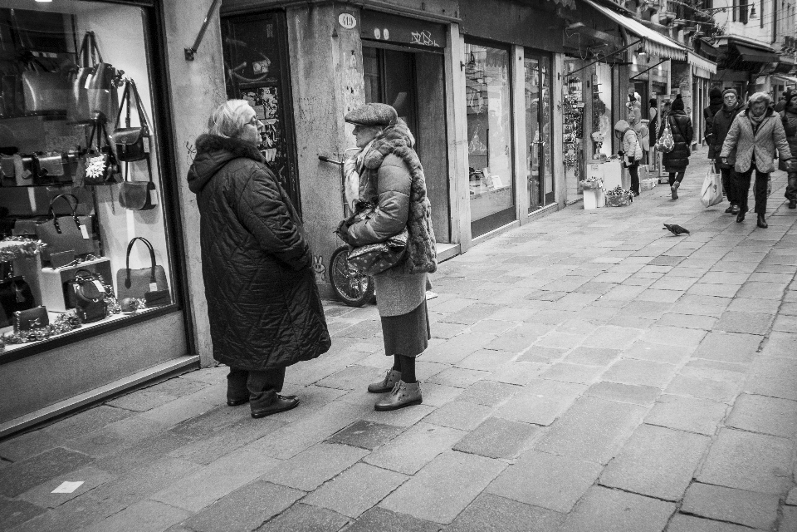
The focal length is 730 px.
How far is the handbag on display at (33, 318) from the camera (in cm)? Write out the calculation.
Edge pixels: (12, 322), (48, 315)
Physical size: about 23.1 cm
Size in the image = sqrt((48 - 12)^2 + (322 - 315)^2) = 37 px
Distance = focal length * physical size / size in the image = 730 * 23.1 / 37 = 455.8 cm
